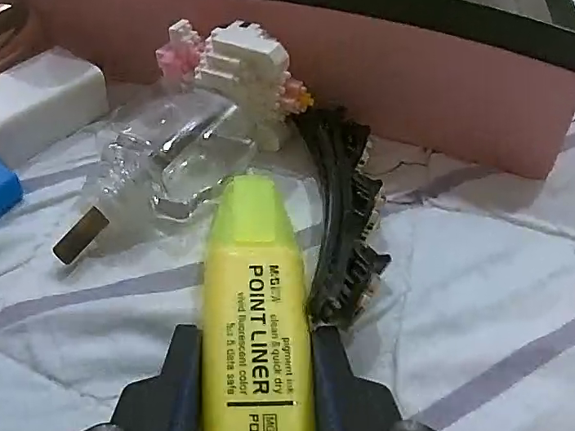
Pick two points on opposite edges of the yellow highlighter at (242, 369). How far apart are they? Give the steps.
Real span ≈ 2.4 cm
Opposite edges: (202, 371), (312, 367)
Apparent span = √((312 − 202)² + (371 − 367)²) = 110 px
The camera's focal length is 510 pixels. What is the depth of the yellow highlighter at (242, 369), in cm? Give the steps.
Depth = focal length × real span ÷ apparent span = 510 × 2.4 ÷ 110 = 11.1 cm
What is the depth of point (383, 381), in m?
0.11
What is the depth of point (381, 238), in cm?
14.5
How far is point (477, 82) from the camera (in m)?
0.15
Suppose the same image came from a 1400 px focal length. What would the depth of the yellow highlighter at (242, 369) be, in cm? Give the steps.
Depth = focal length × real span ÷ apparent span = 1400 × 2.4 ÷ 110 = 30.5 cm
